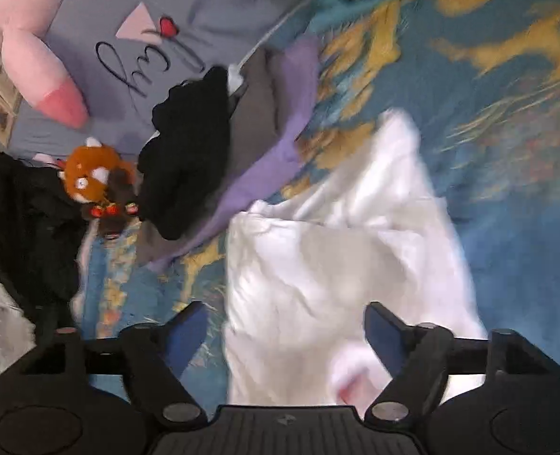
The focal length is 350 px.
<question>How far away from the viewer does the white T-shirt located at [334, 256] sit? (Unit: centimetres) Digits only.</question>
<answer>23.8</answer>
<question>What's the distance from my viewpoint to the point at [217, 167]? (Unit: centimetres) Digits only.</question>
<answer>33.8</answer>
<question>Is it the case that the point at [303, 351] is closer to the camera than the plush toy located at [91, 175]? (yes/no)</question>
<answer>yes</answer>
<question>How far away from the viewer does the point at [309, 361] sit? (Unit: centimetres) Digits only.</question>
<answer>21.9</answer>
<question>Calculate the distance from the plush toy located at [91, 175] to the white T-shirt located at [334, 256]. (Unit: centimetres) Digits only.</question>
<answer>66.1</answer>
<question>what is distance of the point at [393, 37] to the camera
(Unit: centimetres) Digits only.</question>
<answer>34.4</answer>
